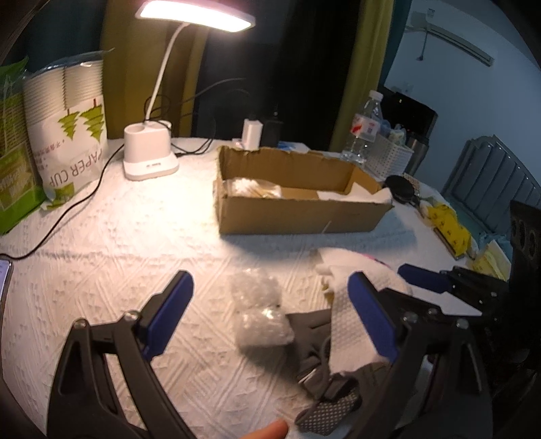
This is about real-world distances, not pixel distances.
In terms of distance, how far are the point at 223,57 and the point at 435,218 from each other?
2.834ft

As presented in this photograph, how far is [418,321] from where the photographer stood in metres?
0.061

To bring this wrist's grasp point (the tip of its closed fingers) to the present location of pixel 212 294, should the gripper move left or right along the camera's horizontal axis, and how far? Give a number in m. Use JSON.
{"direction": "left", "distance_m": 0.056}

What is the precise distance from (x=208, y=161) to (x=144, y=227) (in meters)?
0.209

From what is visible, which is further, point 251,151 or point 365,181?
point 365,181

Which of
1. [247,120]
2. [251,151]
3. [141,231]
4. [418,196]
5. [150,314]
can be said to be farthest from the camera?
[418,196]

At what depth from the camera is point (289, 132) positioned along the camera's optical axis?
0.984 m

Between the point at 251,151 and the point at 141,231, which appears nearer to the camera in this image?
the point at 141,231

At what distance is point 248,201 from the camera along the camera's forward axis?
215 millimetres

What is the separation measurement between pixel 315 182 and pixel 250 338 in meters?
0.300

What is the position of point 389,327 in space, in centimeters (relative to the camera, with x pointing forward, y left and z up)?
(6.4, -4.8, -4.4)

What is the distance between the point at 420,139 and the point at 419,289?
19.92 inches

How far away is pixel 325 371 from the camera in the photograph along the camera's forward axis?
126 mm

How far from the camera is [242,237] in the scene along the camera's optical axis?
0.261 metres

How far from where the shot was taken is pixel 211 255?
0.227 m

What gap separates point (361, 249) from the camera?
0.956 ft

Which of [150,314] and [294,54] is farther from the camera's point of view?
[294,54]

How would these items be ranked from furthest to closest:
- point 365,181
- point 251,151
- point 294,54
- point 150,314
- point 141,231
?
point 294,54 > point 365,181 > point 251,151 > point 141,231 > point 150,314

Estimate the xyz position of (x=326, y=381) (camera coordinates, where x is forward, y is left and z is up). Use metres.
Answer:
(0.119, -0.044, -0.127)

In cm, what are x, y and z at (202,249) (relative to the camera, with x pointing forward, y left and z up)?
(23.1, 7.7, -3.6)

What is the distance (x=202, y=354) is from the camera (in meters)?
0.143

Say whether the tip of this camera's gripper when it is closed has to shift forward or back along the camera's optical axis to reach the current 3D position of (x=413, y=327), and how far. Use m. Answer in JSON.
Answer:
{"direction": "back", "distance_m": 0.072}

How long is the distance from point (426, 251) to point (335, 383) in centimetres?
33.8

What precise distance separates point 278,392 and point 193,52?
2.124 feet

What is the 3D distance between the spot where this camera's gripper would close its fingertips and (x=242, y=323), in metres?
0.055

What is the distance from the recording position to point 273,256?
0.814 feet

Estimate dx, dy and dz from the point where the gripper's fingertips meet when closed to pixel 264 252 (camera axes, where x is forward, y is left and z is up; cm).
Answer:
(11.9, 0.5, -0.7)
